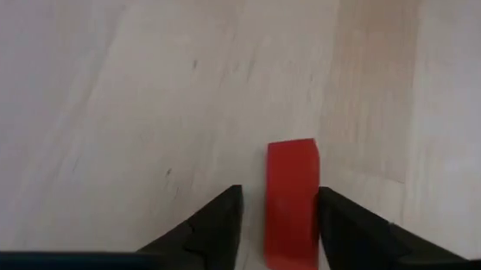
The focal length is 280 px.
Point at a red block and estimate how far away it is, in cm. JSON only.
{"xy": [292, 205], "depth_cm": 10.2}
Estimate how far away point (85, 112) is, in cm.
10.4
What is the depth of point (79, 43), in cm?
10.9
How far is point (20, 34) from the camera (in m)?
0.10
